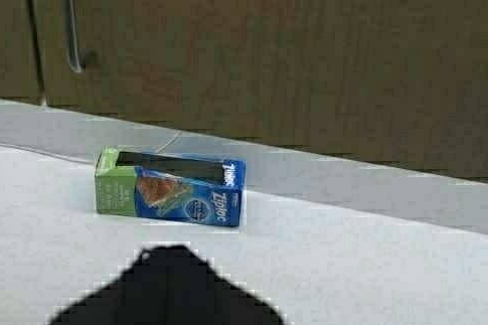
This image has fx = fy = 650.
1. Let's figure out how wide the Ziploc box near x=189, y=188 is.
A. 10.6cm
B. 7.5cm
B
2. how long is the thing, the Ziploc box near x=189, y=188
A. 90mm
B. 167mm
B
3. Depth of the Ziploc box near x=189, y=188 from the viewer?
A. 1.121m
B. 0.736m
B
